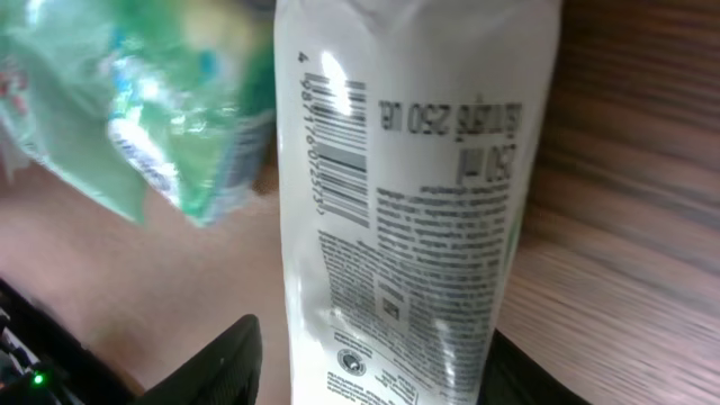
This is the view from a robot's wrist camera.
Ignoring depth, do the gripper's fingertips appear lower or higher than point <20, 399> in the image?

higher

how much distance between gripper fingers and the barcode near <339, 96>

roughly 6.3 cm

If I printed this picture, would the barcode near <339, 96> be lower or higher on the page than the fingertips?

higher

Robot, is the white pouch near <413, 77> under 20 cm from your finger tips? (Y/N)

Y

